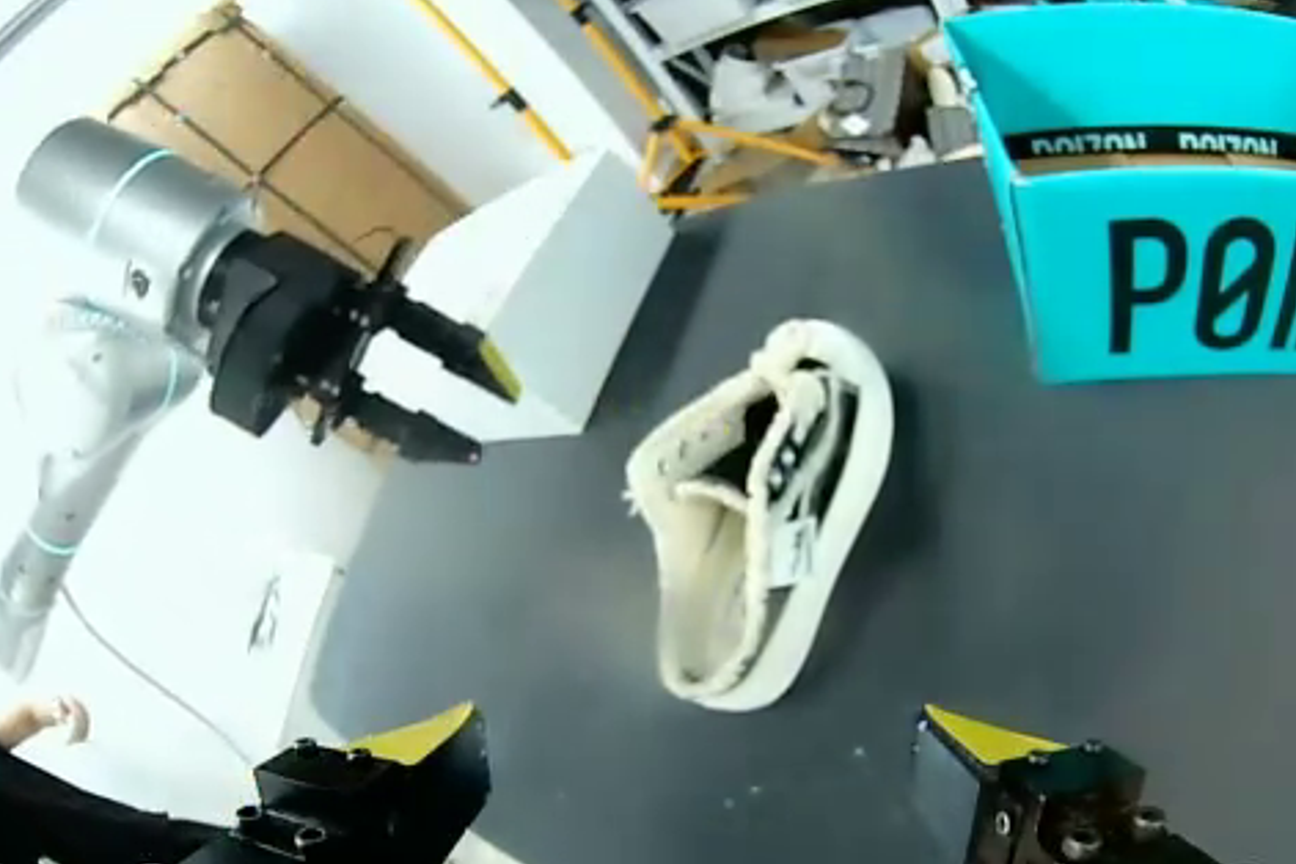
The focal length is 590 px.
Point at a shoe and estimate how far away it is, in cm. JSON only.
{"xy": [752, 488], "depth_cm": 28.6}
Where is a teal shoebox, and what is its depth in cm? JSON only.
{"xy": [1146, 254], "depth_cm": 20.9}
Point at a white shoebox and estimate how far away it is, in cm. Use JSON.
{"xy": [551, 262], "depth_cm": 49.0}
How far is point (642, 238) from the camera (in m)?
0.59
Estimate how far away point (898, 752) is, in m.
0.28
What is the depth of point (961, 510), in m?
0.32
